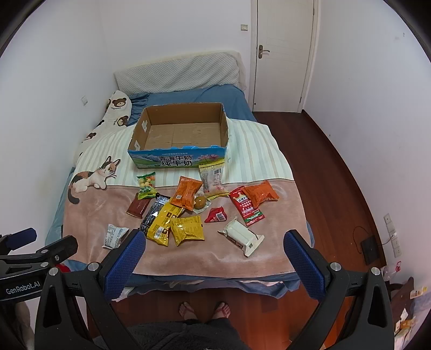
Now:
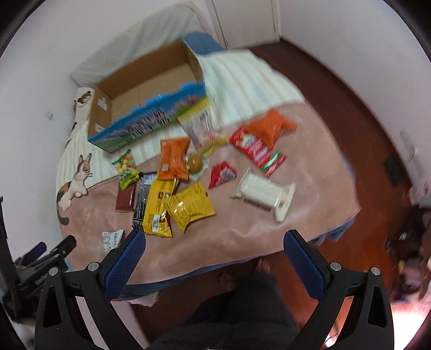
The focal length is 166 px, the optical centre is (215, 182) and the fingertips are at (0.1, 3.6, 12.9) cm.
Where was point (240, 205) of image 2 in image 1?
[223, 239]
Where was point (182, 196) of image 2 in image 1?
[185, 220]
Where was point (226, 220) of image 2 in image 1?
[210, 246]
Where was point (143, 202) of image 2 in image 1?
[154, 215]
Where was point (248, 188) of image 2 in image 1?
[232, 229]
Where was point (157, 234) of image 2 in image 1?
[156, 241]
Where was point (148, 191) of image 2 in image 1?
[160, 208]
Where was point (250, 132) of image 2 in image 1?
[245, 193]
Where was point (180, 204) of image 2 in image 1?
[181, 225]
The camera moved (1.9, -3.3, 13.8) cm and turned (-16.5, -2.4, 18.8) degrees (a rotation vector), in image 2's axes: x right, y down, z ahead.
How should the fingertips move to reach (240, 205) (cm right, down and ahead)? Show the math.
Match in image 1: (223, 239)
Lens distortion: too large to triangulate
Depth by eye: about 30.5 cm
Right of the camera: about 4.8 cm
Down from the camera: about 4.4 cm
From the fingertips = (right, down, depth) - fingertips = (4.8, 4.4, 30.5) - (0.1, 3.6, 12.9) = (4.7, 0.8, 17.6) cm
Is that point where the fingertips would close? no
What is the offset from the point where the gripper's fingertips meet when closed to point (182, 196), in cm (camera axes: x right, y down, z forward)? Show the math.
Match in image 1: (185, 220)
Lens distortion: small
With the camera's turn undone = (185, 220) rotated by (16.5, 2.4, -18.8) degrees = (199, 179)
Shift in x = 199 - 182 = 17 px
Pixels from centre = 199 - 215 = -16 px
Depth = (focal length * move right - pixels from centre * move ahead) / shift = (166 * 1.9 - (-16) * 13.8) / 17 = (315.4 - (-220.8)) / 17 = 536.2 / 17 = 31.5 cm
Right of the camera = (x - centre x) * depth / focal length = (182 - 215) * 31.5 / 166 = -6.3 cm
Down from the camera = (y - centre y) * depth / focal length = (196 - 182) * 31.5 / 166 = 2.7 cm
From the fingertips = (right, down, depth) - fingertips = (-6.3, 2.7, 31.5) - (0.1, 3.6, 12.9) = (-6.4, -0.9, 18.6) cm
Is that point where the fingertips would close? no
